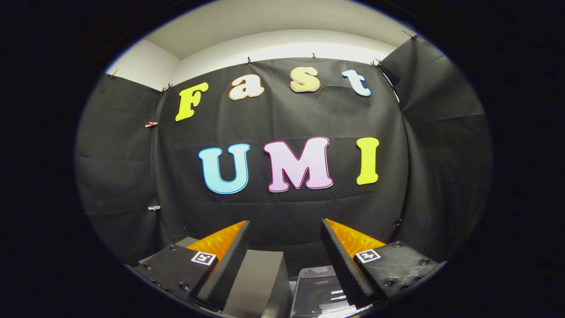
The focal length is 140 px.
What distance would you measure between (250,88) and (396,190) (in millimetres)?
1224

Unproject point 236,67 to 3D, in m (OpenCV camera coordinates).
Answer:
(-0.358, -0.817, 0.773)

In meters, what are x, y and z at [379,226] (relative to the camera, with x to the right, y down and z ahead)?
(0.640, 0.476, 0.742)

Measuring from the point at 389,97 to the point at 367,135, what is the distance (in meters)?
0.47

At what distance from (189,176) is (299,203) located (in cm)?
70.0

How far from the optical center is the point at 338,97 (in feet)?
2.51

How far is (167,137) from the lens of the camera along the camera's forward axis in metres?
0.77

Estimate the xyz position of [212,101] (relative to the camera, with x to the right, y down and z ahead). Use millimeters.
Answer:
(-471, -471, 770)

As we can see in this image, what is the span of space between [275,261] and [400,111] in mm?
1257

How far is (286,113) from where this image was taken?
2.520ft

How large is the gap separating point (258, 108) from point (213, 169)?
0.48 metres

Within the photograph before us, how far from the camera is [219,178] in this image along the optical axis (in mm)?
766

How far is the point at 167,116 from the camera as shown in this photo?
77.0 centimetres

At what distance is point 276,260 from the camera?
0.31m

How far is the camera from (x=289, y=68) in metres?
0.77

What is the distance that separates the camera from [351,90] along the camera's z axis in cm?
76.2

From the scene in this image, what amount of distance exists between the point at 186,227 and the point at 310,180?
3.076 ft

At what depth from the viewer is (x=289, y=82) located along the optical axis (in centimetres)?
76.7
